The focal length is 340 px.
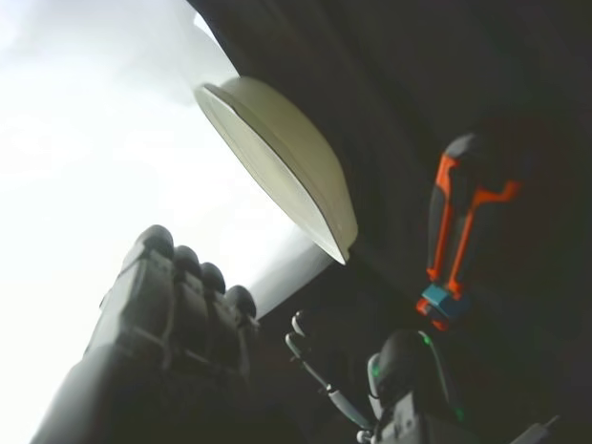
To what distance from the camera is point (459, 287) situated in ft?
0.57

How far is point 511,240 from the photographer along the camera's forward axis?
0.14 metres

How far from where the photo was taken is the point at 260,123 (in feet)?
0.71

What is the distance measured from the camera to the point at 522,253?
148 millimetres

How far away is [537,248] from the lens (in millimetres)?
139

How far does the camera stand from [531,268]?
0.15 m
